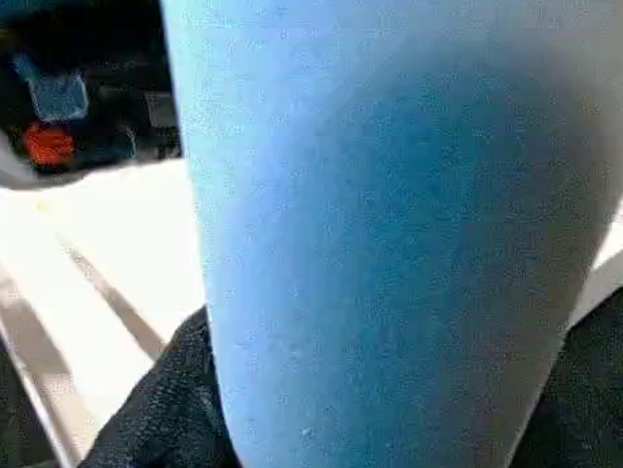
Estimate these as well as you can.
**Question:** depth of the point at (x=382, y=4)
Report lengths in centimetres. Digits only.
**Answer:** 3.6

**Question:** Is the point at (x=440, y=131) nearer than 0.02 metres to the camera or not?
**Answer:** no

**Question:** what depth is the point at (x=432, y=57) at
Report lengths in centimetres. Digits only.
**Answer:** 3.7

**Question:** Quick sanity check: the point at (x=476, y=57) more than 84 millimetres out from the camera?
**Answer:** no

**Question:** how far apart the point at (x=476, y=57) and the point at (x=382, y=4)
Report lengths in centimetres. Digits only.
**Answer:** 0.7

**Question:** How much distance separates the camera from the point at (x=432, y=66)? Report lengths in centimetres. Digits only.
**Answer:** 3.7

